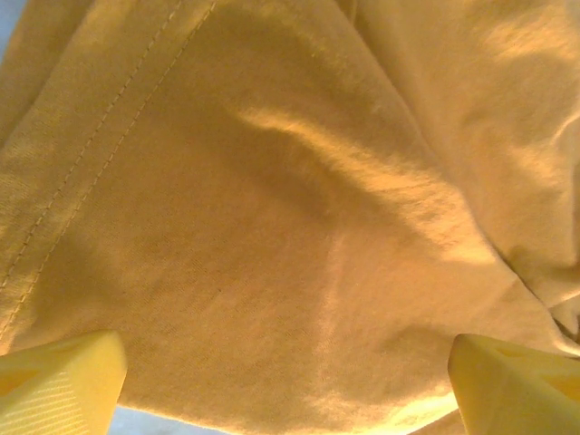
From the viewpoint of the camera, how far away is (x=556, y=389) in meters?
0.071

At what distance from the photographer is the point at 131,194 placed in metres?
0.104

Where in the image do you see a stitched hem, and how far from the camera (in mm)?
(101, 136), 97 mm

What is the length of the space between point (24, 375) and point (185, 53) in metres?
0.087

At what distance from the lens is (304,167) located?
11.7 centimetres

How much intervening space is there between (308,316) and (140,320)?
2.18 inches

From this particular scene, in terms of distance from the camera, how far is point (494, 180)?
0.145 meters

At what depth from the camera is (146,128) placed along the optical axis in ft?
0.334

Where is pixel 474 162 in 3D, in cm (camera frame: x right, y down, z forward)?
(7.6, -2.3, 14.1)

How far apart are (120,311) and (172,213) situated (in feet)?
0.110

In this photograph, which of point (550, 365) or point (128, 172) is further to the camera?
point (128, 172)

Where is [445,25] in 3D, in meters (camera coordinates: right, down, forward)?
(0.056, -0.067, 0.122)

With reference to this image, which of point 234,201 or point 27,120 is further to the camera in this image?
point 234,201

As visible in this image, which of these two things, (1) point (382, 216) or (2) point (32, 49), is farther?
(1) point (382, 216)

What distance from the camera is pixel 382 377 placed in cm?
14.0

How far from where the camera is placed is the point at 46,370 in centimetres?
7.0

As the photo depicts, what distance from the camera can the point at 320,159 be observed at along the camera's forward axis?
116mm

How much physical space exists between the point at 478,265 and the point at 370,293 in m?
0.048
